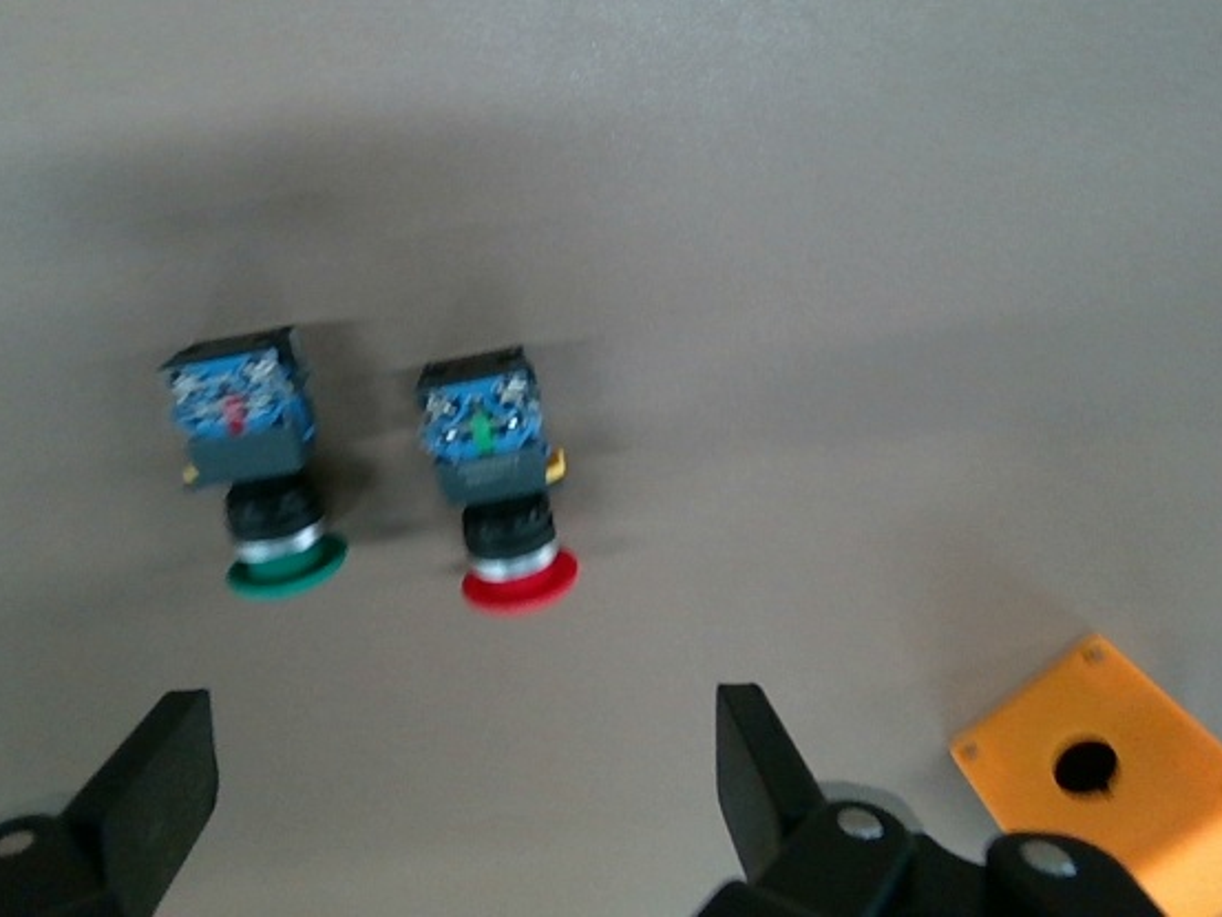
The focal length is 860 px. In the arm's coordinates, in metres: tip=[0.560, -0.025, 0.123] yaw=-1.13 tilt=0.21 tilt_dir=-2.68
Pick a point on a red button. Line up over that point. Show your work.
Red button: pixel (513, 493)
Going straight down, the gripper lands at: (480, 480)
Error right in the picture ≈ 0.010 m
Error up in the picture ≈ -0.005 m
Picture right, in the arm's axes = (cos(yaw), sin(yaw)) = (cos(-1.13), sin(-1.13)) = (0.427, -0.904)
Picture up, in the arm's axes = (-sin(yaw), cos(yaw)) = (0.904, 0.427)
Move = error right × picture right + error up × picture up = 0.010 × (0.427, -0.904) + (-0.005) × (0.904, 0.427) = (0.000, -0.011) m
New position = tip + move = (0.560, -0.025) + (0.000, -0.011) = (0.560, -0.036) m
Distance to move = √(0.000² + (-0.011)²) = 0.011 m
Lined up already (within 0.02 m)? 0.011 < 0.02, so yes
